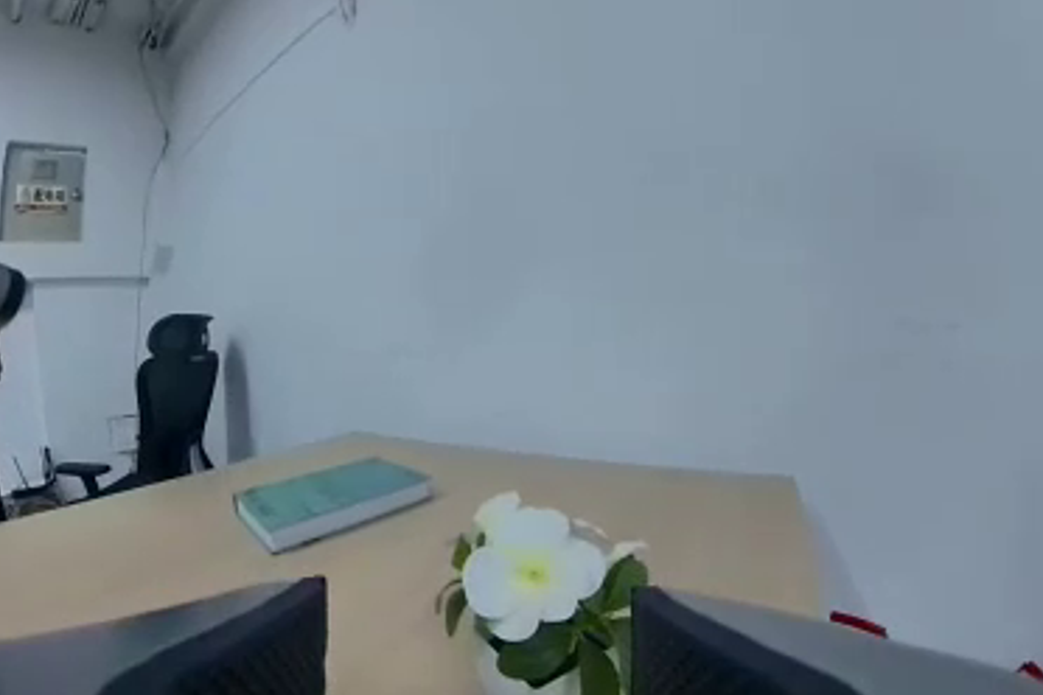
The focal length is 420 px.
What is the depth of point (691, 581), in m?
0.350
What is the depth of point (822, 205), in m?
0.503
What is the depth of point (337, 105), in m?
1.074
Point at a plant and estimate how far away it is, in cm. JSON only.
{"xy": [548, 601], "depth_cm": 18.7}
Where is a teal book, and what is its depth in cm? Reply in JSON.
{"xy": [287, 514], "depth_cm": 49.9}
